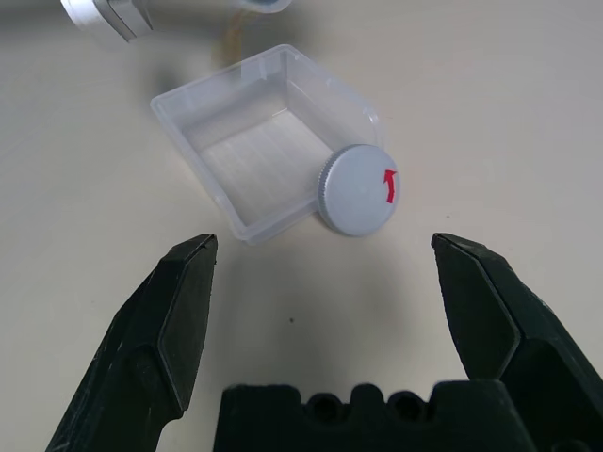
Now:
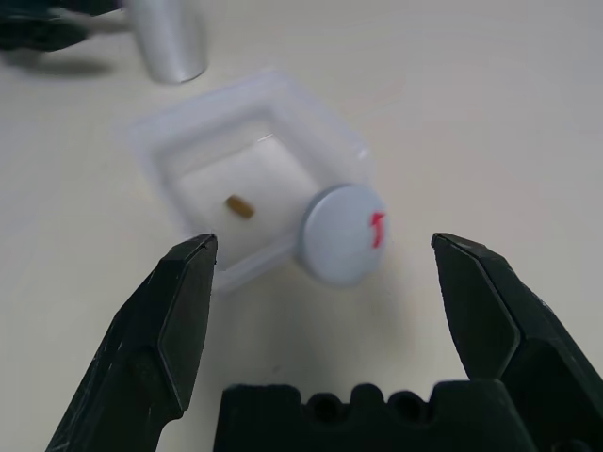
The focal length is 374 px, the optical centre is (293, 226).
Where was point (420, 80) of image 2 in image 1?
[427, 50]
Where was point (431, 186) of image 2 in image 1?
[438, 148]
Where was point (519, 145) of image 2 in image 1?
[523, 107]
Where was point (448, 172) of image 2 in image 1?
[454, 135]
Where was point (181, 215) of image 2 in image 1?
[208, 182]
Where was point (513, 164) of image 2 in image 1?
[517, 124]
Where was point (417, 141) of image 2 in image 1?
[425, 107]
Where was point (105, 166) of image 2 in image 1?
[136, 142]
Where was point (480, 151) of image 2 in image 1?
[486, 114]
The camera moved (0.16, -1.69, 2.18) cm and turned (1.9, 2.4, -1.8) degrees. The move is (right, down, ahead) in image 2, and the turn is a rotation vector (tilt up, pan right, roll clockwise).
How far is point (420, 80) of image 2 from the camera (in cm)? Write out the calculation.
Match in image 1: (427, 50)
Lens distortion: small
With the camera's turn undone = (427, 50) rotated by (-1.9, -2.4, 1.8) degrees = (413, 71)
Parallax in y = 71 - 80 = -9 px, too small to triangulate
Estimated depth ~ 31.5 cm
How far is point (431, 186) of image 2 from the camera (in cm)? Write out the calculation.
Match in image 1: (438, 148)
Lens distortion: small
With the camera's turn undone = (438, 148) rotated by (-1.9, -2.4, 1.8) degrees = (422, 166)
Parallax in y = 166 - 186 = -20 px
Pixels from centre = 166 - 226 = -60 px
Depth = (focal length * move down - pixels from centre * move ahead) / parallax = (374 * (-1.69) - (-60) * 2.18) / (-20) = (-632.06 - (-130.8)) / (-20) = -501.26 / (-20) = 25.1 cm
